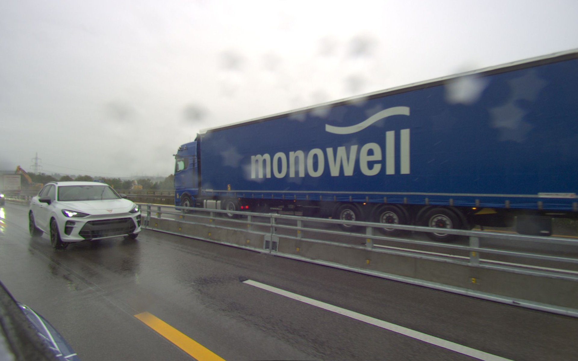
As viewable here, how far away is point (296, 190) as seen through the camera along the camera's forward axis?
1045 cm

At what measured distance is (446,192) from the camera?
7.26 m

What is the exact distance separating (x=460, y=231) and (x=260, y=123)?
868cm

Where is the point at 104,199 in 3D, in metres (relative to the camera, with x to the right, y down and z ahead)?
(-5.22, 0.57, 8.74)

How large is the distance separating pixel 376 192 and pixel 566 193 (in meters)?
3.90

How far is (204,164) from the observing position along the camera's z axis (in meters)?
14.4

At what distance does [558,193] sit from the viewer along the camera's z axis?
5.95 metres

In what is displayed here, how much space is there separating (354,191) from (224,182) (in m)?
6.31

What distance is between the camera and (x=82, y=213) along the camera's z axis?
778 centimetres

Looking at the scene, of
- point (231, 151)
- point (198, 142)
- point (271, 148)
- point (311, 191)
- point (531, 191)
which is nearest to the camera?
point (531, 191)

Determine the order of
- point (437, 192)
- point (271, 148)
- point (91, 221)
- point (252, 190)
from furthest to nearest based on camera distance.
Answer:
point (252, 190) > point (271, 148) > point (91, 221) > point (437, 192)

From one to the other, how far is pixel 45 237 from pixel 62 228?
0.58 metres

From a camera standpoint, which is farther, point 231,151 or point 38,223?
point 231,151

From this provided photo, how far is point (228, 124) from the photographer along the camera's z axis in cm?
1288

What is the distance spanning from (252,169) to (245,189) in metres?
0.87

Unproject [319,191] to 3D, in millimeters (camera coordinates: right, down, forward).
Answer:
(1142, 364, 9747)

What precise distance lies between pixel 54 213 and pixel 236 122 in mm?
6980

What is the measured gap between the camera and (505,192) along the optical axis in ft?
21.4

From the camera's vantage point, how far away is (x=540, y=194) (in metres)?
6.13

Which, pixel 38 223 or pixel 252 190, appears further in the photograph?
pixel 252 190

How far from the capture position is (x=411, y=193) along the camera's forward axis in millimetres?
7822

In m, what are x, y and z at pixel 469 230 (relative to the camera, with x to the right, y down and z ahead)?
(2.44, 0.66, 3.96)

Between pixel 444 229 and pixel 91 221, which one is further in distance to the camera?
pixel 91 221
